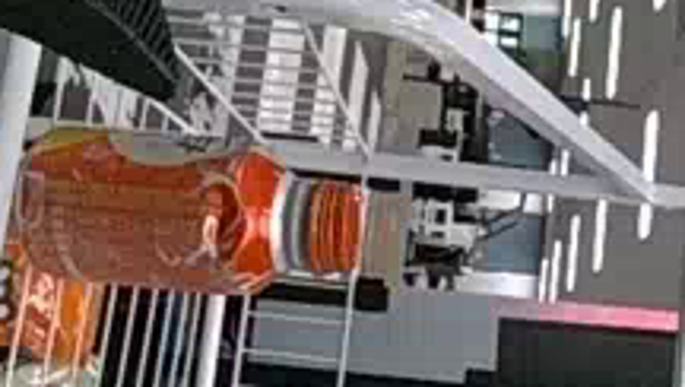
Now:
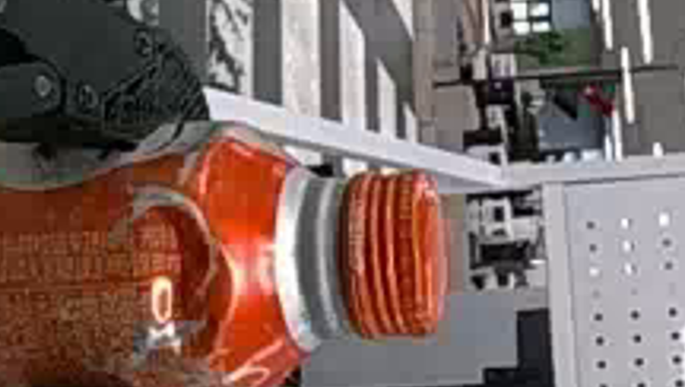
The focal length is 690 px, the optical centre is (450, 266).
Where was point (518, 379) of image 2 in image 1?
[495, 384]
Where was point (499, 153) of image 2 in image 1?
[451, 157]
